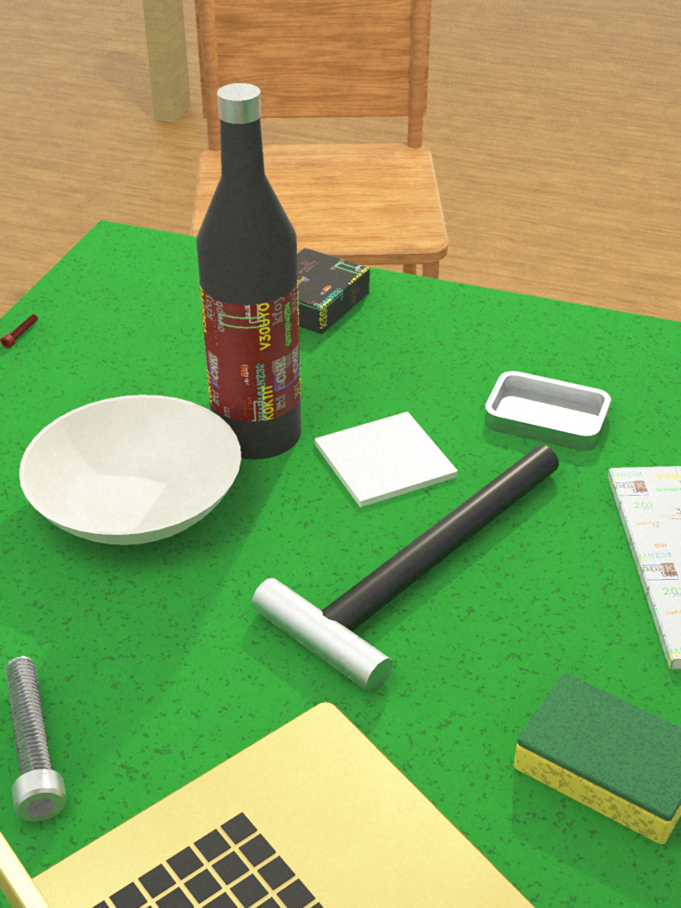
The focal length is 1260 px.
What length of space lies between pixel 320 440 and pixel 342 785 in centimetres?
34.9

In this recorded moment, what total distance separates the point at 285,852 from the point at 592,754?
196 millimetres

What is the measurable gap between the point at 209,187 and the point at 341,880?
5.670ft

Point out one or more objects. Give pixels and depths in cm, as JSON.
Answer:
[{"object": "bottle", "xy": [250, 290], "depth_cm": 93.5}, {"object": "bolt", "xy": [18, 332], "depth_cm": 116.9}]

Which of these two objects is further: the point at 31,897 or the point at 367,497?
the point at 367,497

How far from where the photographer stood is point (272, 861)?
0.730 m

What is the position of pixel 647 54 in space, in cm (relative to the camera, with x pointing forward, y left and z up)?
(396.0, -96.9, 126.0)

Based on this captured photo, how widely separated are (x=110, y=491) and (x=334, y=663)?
261 millimetres

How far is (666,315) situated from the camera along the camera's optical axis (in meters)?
2.786

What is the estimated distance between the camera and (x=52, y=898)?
713mm

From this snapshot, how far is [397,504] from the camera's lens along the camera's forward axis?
993mm

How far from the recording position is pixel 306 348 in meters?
1.163

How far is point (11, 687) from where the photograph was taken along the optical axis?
0.821 m

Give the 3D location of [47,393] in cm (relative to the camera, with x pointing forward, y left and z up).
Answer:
(110.9, 25.9, 5.4)

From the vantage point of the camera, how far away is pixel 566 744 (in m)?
0.774

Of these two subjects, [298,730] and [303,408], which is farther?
[303,408]

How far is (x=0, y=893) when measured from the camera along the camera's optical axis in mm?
729
